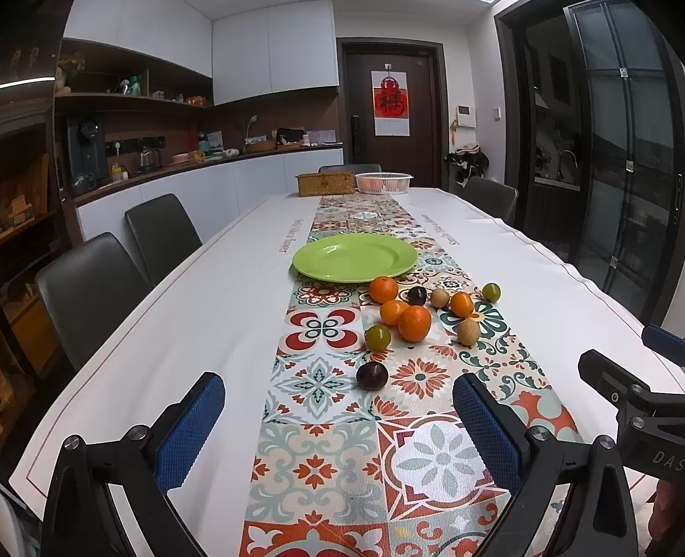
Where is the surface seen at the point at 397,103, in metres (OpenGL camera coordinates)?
(0.518, 1.657, -2.204)

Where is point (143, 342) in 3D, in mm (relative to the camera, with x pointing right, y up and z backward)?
(-284, -87, -314)

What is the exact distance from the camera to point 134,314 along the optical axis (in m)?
0.38

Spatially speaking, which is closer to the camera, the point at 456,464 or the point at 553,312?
the point at 456,464

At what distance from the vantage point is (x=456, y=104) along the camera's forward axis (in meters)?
2.02

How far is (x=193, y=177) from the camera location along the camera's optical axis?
4.585 ft

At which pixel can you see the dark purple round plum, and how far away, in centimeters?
[371, 375], 23.5 centimeters

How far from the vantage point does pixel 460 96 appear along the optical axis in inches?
78.02

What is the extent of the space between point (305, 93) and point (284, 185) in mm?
815

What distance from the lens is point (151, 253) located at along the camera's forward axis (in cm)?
91.0

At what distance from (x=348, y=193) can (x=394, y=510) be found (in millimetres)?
1193

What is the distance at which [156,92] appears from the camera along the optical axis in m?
1.26

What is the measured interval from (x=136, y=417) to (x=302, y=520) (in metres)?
0.20

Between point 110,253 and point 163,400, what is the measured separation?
0.74 metres

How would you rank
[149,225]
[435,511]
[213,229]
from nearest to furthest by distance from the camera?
1. [435,511]
2. [149,225]
3. [213,229]

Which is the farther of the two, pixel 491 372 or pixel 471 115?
pixel 471 115

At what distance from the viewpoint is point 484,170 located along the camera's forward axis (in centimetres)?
202.7

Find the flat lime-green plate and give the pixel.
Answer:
(355, 258)

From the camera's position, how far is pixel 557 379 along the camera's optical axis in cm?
21.7
